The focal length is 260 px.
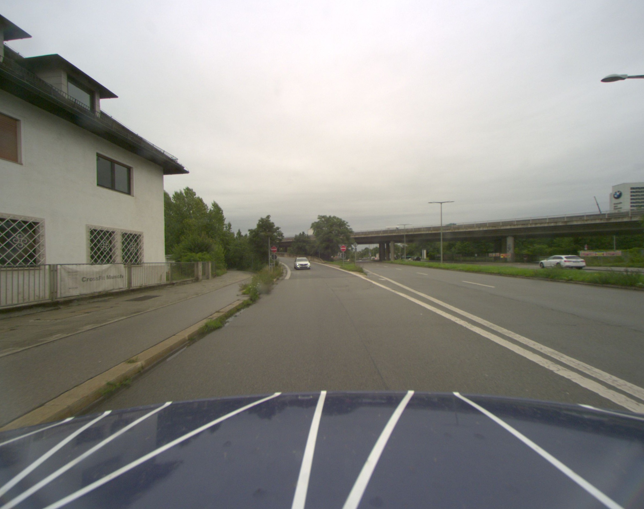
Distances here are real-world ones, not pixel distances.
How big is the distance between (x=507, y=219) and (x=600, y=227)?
42.5 ft

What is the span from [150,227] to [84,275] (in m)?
5.93

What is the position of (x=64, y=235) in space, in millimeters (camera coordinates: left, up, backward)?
(9251, 687, -9404)

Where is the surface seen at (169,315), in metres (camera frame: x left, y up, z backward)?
(4.19, -1.68, -7.09)

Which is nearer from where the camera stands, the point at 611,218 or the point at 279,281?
the point at 279,281

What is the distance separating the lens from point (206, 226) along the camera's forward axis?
168 feet

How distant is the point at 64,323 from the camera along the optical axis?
20.3 ft

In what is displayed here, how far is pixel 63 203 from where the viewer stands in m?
9.39

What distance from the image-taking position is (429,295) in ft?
34.1

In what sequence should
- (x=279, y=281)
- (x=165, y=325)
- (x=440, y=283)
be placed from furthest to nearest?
(x=279, y=281)
(x=440, y=283)
(x=165, y=325)

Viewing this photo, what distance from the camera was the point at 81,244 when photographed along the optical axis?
9945 mm

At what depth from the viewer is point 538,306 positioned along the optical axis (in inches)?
303

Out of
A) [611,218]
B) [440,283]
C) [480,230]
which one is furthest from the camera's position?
[480,230]

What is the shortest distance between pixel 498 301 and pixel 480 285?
16.4 feet

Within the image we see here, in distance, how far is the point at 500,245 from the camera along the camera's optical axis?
218 ft

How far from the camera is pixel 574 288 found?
10.9 meters

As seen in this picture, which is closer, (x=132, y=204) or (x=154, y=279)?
(x=132, y=204)

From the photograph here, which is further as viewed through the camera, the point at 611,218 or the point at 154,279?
the point at 611,218

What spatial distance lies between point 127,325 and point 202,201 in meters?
52.7

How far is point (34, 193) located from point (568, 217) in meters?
63.4

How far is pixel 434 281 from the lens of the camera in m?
15.2

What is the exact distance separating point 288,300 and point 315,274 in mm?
13826

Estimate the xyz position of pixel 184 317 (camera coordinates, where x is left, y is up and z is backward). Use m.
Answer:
(3.67, -1.68, -6.87)
